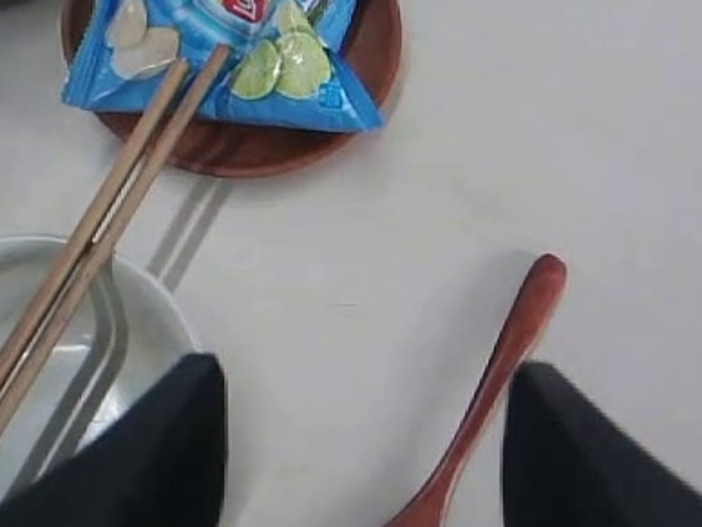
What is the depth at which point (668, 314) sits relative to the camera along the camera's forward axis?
1.260 ft

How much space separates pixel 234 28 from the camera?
1.182 feet

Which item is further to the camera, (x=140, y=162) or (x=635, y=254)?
(x=635, y=254)

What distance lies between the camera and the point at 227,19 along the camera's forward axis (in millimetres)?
360

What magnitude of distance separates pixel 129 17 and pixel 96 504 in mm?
306

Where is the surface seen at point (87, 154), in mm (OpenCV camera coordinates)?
(-114, -47, 384)

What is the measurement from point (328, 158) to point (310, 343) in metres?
0.08

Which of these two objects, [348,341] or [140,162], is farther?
[348,341]

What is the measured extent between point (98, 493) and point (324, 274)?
29.6cm

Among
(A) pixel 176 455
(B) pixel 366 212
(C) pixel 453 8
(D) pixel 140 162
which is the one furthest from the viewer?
(C) pixel 453 8

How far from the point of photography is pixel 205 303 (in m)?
0.37

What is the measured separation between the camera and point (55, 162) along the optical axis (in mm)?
382

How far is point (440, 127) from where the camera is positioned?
403 millimetres

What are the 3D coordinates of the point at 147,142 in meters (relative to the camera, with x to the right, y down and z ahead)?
(-0.075, -0.045, 0.325)

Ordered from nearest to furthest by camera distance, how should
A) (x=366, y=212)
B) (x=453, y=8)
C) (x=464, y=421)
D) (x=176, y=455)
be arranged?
(x=176, y=455)
(x=464, y=421)
(x=366, y=212)
(x=453, y=8)

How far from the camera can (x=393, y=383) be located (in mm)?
365

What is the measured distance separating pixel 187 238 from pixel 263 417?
8.2 centimetres

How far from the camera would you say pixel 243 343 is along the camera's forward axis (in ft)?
1.20

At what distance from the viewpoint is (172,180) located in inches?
15.14

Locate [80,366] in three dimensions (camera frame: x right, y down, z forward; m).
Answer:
(-0.105, 0.040, 0.351)

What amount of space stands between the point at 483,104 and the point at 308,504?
19.2cm

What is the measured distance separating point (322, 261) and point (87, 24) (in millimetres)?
145

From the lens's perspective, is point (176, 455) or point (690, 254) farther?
point (690, 254)
